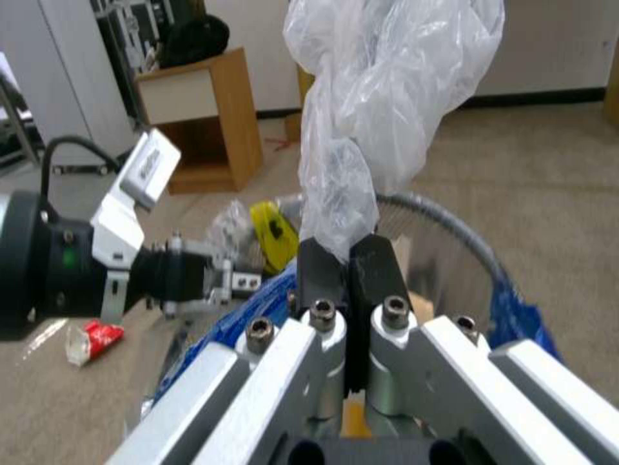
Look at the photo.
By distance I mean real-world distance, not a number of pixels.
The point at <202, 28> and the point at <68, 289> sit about 52 inches from each other.
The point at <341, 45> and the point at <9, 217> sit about 8 inches from each other.
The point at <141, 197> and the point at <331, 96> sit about 7 inches from each other.
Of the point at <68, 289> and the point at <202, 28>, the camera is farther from the point at <202, 28>.
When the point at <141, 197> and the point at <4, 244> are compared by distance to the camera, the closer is the point at <4, 244>.
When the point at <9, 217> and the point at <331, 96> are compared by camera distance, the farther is the point at <9, 217>.
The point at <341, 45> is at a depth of 4 inches.
